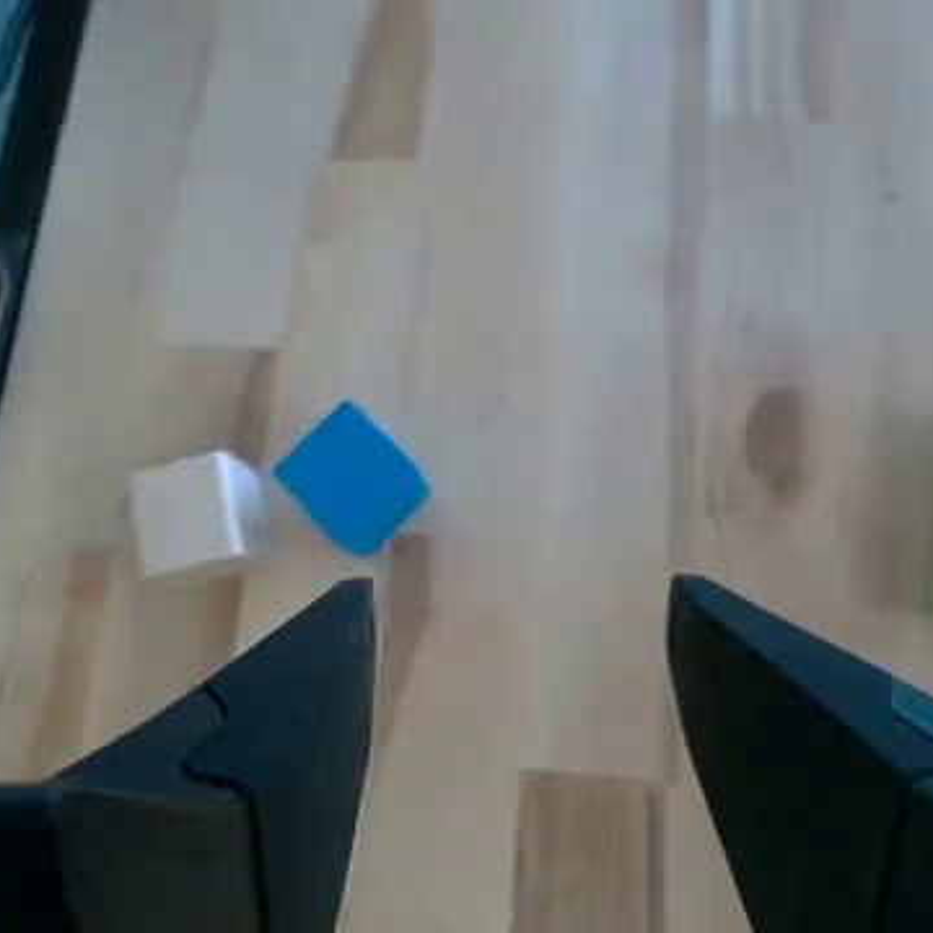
<question>After a horizontal flip of the picture, would the blue cube @ <351, 478> sit further to the left or right than the tan cube @ <195, 496>?</question>
<answer>left</answer>
<question>Pulling a string tight with the tan cube @ <195, 496> as the anchor and the blue cube @ <351, 478> as the far end, which way does it stretch in the image, right or left?</question>
<answer>right</answer>
